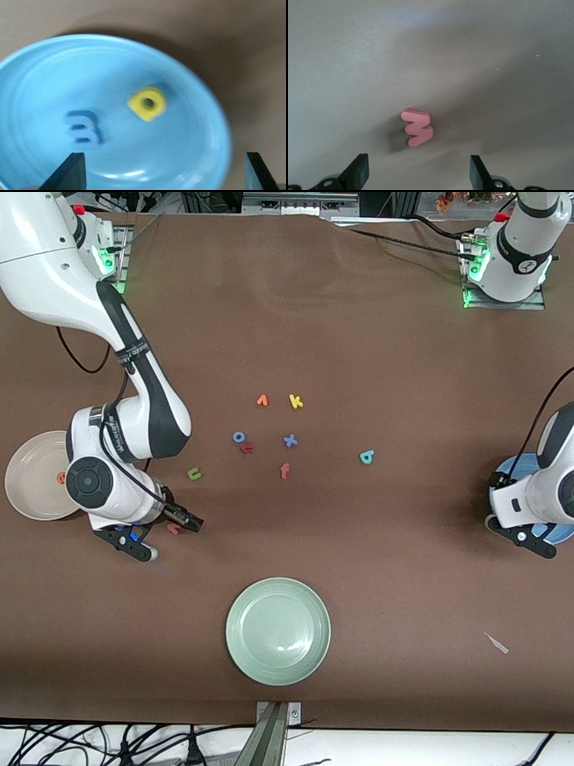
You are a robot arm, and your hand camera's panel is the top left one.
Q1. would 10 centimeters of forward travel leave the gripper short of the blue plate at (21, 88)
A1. No.

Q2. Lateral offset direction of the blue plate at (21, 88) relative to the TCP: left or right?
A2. Left.

